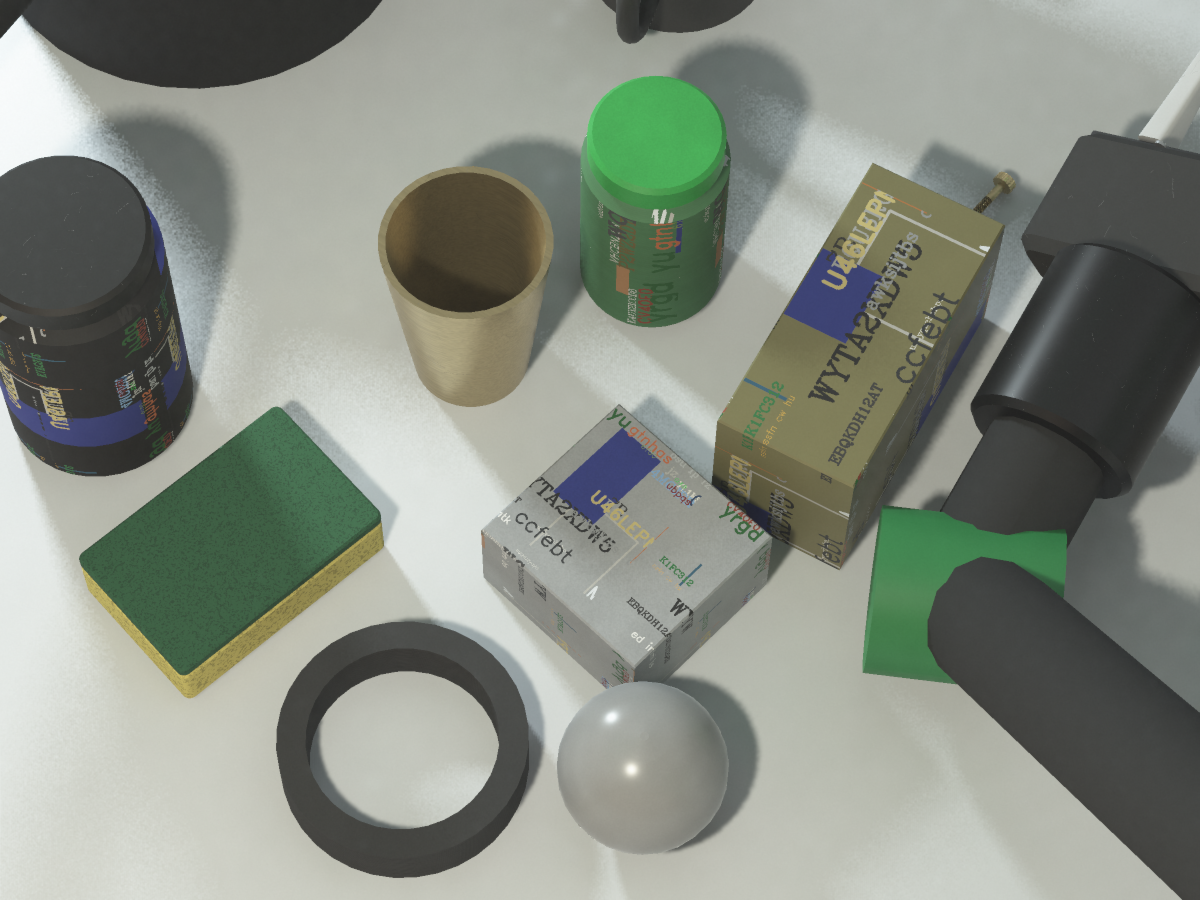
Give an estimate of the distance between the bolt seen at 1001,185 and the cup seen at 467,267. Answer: 0.8 ft
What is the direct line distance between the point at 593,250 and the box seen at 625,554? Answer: 0.5 ft
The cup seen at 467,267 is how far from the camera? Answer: 4.7 ft
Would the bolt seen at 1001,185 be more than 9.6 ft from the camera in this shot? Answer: No
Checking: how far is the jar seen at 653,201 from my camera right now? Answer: 4.5 ft
